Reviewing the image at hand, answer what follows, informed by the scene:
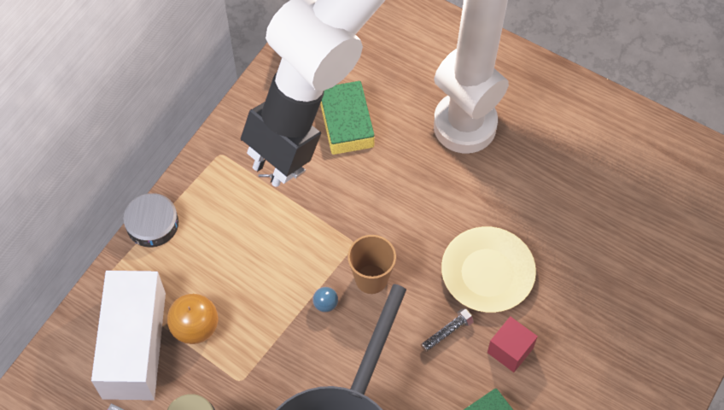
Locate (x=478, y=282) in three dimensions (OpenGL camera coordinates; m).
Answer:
(0.185, -0.123, -1.902)

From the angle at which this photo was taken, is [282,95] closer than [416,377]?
Yes

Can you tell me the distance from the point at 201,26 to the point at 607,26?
1.244 meters

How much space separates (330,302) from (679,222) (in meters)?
0.588

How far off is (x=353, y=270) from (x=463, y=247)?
8.00 inches

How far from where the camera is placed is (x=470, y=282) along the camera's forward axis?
1.902m

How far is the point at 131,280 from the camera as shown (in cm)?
181.6

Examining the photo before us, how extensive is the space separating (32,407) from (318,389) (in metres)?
0.452

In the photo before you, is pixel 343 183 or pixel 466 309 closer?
pixel 466 309

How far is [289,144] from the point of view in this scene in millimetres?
1543

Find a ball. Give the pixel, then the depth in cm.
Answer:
[325, 299], 185.1 cm

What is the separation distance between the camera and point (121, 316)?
70.42 inches

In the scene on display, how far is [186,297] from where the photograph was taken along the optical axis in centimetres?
182.3

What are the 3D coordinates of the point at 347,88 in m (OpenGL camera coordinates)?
(-0.025, 0.197, -2.031)

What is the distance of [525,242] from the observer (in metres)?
1.940

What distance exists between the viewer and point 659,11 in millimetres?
3321

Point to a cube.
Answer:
(511, 344)

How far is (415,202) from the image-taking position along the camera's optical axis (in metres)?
1.973

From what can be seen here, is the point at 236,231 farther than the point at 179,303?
Yes
